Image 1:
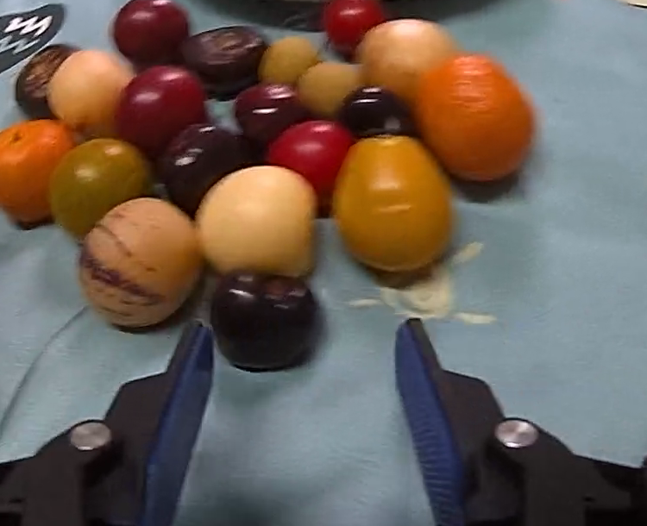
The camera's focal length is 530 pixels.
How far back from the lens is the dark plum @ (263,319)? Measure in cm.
From the lens, the dark plum @ (263,319) is about 14.4cm away.
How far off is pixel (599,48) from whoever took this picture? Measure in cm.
Measured from the camera, pixel (599,48) is 23.3cm away.
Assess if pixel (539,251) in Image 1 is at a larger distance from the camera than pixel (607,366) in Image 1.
yes
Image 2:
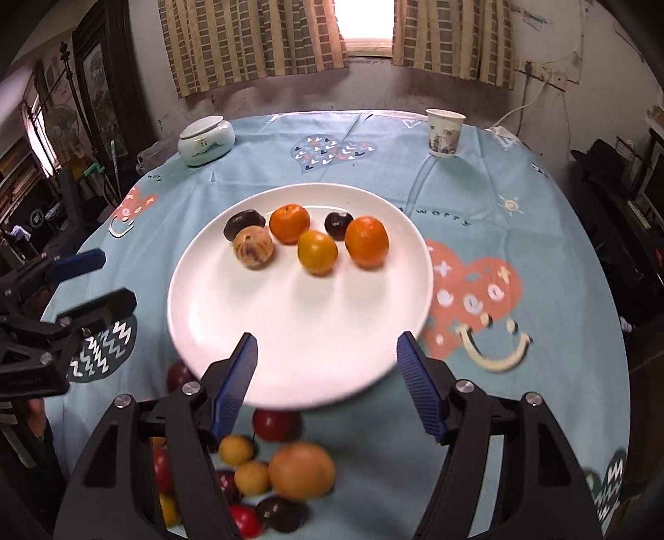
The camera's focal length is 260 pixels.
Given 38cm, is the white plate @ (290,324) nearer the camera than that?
yes
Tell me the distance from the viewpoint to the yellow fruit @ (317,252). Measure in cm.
Relative to the camera, the yellow fruit @ (317,252) sits at a depth of 23.4cm.
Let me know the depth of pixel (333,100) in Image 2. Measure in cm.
The distance from the camera to pixel (333,100) in Image 2 is 94.8cm.
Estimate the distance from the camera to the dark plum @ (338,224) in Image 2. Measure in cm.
The depth of the dark plum @ (338,224) in Image 2 is 26.7cm.
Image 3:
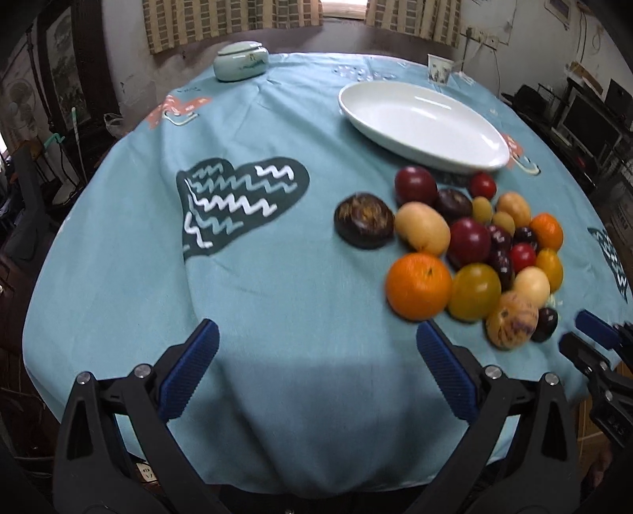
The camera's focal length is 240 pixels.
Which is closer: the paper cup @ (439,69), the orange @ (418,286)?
Checking the paper cup @ (439,69) against the orange @ (418,286), the one with less depth is the orange.
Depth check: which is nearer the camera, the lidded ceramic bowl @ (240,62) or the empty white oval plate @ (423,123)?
In the depth comparison of the lidded ceramic bowl @ (240,62) and the empty white oval plate @ (423,123), the closer one is the empty white oval plate.
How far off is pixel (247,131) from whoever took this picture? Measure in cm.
The distance between the lens and pixel (247,131) is 28.5cm.
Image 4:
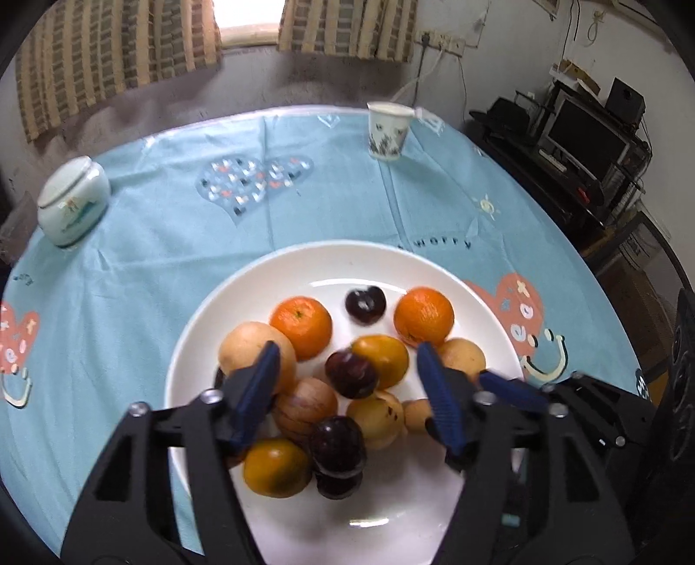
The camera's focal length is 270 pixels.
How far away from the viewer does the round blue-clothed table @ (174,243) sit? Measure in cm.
From the lens, the round blue-clothed table @ (174,243) is about 24.6cm away.
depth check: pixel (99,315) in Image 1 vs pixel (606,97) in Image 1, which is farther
Checking pixel (99,315) in Image 1 against pixel (606,97) in Image 1, the farther from the camera turns out to be pixel (606,97) in Image 1.
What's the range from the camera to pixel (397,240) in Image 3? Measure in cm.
The camera depth at pixel (397,240) in Image 3 is 18.6cm.
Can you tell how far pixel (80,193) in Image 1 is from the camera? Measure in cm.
The distance from the camera to pixel (80,193) in Image 1 is 16.8cm.
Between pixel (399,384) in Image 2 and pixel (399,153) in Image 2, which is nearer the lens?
Looking at pixel (399,153) in Image 2 and pixel (399,384) in Image 2, what sits nearer the lens is pixel (399,384) in Image 2.
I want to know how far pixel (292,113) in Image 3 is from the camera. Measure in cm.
From where the picture was taken, pixel (292,113) in Image 3 is about 31.4cm away.
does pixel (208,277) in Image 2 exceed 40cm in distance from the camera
no
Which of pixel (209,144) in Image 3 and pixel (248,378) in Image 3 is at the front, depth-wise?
The nearer to the camera, of pixel (209,144) in Image 3 and pixel (248,378) in Image 3, is pixel (248,378) in Image 3.
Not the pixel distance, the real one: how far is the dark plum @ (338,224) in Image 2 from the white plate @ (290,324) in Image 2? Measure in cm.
Measured point to point, the dark plum @ (338,224) in Image 2 and the white plate @ (290,324) in Image 2 are 11.6cm apart.
